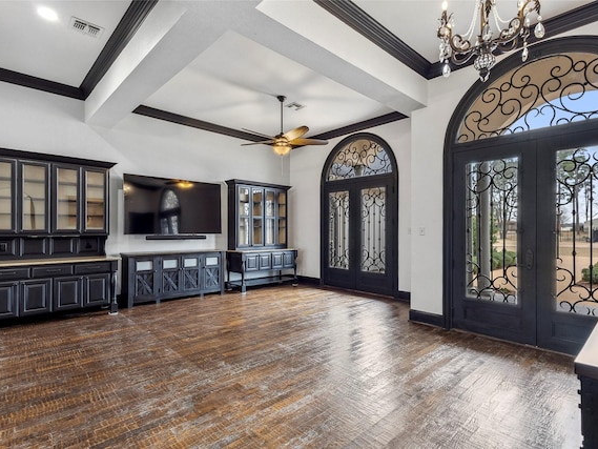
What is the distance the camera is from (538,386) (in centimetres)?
263

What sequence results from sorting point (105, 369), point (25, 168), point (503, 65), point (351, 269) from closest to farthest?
point (105, 369) < point (503, 65) < point (25, 168) < point (351, 269)

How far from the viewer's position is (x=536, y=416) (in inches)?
87.4

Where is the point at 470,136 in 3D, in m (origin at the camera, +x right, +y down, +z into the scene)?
(2.01, -1.03, 3.96)

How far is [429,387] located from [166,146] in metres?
5.46

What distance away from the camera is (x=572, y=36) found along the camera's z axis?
10.5 feet

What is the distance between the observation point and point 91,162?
15.8ft

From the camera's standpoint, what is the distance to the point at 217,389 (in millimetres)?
2593

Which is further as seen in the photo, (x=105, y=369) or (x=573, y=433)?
(x=105, y=369)

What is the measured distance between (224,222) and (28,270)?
10.6 ft

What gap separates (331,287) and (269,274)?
4.54ft

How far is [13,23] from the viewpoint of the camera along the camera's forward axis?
130 inches

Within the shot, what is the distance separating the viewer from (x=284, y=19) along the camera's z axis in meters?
2.69

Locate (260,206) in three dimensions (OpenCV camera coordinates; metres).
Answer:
(-0.80, -0.37, 6.98)

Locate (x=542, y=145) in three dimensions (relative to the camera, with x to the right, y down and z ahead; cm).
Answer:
(246, -79, 342)

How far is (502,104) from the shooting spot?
3708 millimetres

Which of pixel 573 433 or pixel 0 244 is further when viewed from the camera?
pixel 0 244

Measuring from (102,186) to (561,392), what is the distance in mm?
5768

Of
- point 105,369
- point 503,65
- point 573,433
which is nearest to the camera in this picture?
point 573,433

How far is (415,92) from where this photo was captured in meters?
4.09

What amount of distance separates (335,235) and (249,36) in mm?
4644

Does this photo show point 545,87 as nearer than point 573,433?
No

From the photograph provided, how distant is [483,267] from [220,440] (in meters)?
3.30
